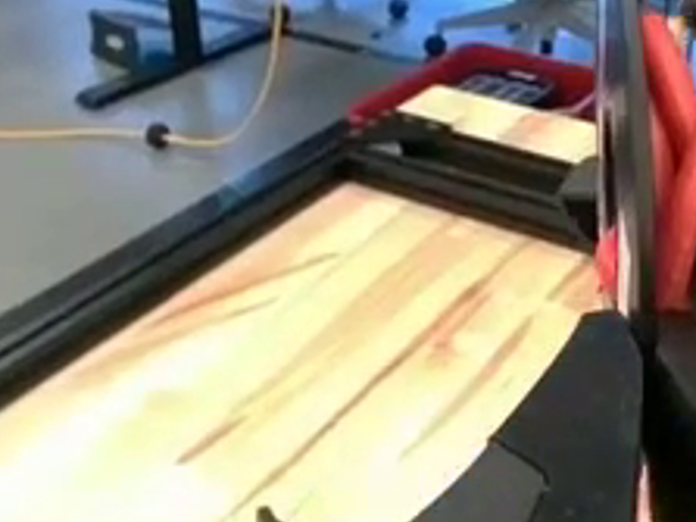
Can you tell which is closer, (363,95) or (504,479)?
(504,479)

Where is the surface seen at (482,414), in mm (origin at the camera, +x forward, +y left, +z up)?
(507, -68, -76)

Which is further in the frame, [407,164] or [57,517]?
[407,164]

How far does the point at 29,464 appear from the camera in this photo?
50.0cm

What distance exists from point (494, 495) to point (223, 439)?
1.474ft

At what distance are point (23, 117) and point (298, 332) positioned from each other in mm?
2565

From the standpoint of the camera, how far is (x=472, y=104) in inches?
31.88

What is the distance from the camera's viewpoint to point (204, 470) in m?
0.49

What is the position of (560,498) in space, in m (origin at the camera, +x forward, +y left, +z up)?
(0.065, -0.014, -0.015)

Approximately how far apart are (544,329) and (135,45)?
2.85 m

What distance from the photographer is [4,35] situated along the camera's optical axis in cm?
354.3

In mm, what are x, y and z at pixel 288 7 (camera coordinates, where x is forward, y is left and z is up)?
(3622, 199, 898)

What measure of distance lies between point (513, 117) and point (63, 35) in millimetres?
3002

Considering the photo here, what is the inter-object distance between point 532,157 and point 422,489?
12.33 inches

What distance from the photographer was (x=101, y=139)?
2.82 meters

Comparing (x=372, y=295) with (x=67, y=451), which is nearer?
(x=67, y=451)

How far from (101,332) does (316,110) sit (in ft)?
7.87

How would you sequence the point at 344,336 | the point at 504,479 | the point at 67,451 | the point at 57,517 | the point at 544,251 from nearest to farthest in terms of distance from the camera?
the point at 504,479
the point at 57,517
the point at 67,451
the point at 344,336
the point at 544,251

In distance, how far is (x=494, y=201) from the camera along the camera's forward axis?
66.7cm

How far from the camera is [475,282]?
0.61 meters

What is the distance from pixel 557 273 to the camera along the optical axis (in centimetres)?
61.1

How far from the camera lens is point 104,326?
1.907 feet

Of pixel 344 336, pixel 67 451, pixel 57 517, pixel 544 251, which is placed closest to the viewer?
pixel 57 517
